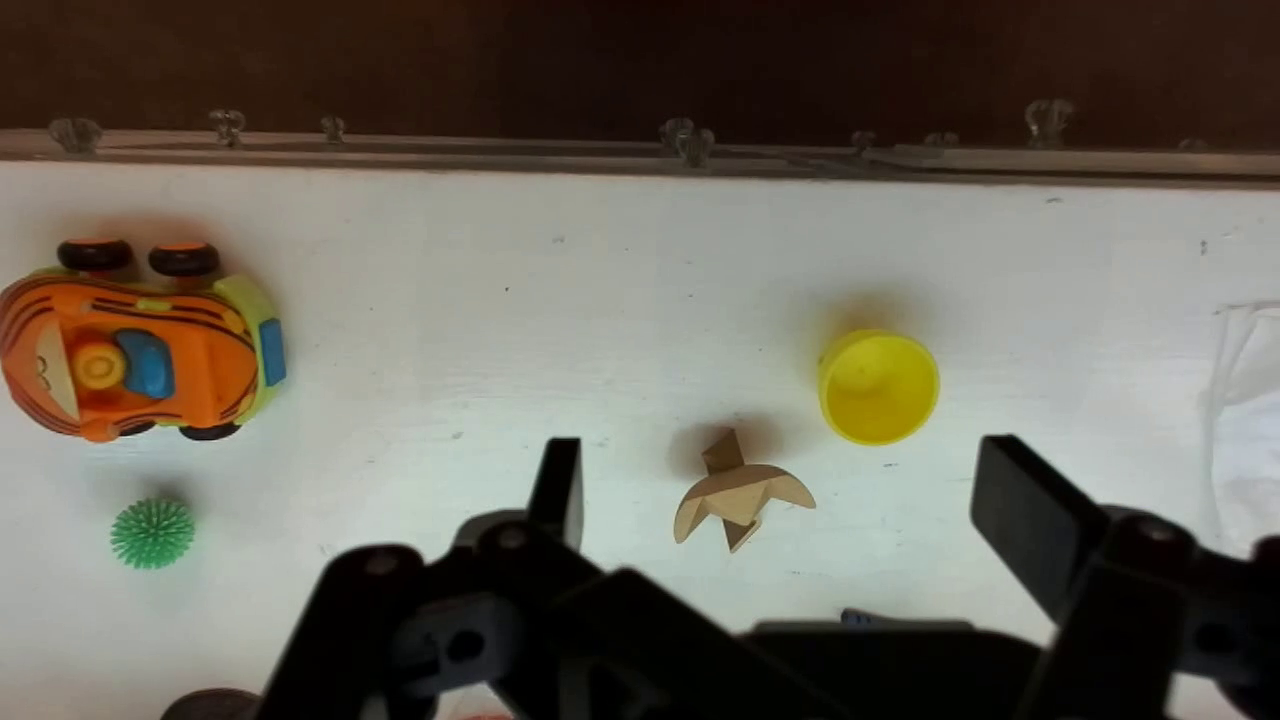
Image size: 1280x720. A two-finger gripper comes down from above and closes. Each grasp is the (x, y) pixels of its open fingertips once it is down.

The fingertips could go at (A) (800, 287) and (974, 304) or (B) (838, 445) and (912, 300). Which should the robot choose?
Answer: B

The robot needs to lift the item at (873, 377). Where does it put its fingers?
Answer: [[802, 417], [928, 321]]

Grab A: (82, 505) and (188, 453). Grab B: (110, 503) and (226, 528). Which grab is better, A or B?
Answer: B

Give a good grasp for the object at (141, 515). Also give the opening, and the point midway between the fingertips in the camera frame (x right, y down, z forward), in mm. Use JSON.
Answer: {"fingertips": [[126, 484], [210, 555]], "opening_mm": 59, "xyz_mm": [-269, 88, 417]}

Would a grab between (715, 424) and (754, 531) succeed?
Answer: Yes

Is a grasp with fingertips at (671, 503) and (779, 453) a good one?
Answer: No

